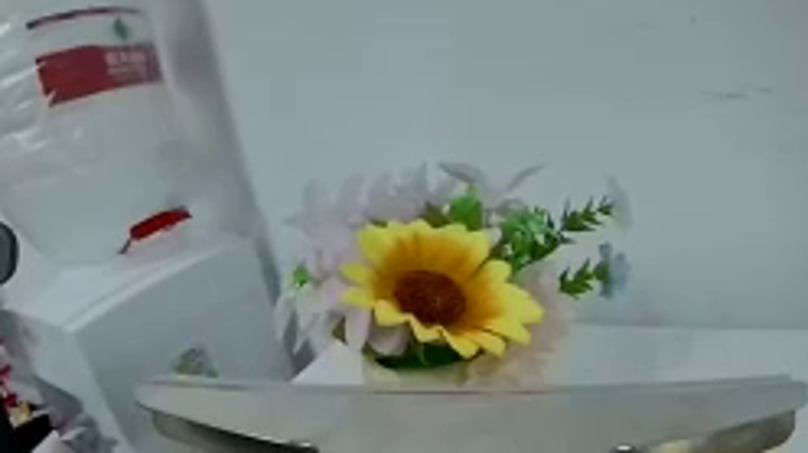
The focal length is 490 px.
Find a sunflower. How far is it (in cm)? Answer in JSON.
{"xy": [434, 285], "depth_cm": 23.6}
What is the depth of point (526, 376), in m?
0.265
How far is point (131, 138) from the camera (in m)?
0.529
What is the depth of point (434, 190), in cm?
30.4
